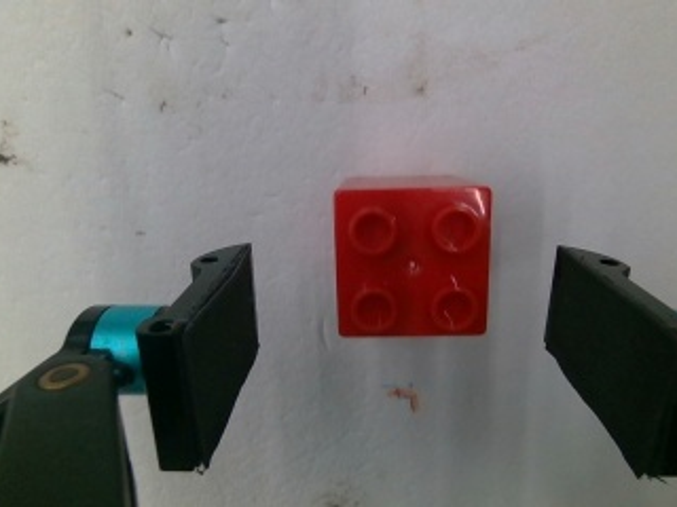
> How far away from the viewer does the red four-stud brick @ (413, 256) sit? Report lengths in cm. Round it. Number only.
9
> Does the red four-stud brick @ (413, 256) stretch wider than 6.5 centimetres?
Nope.
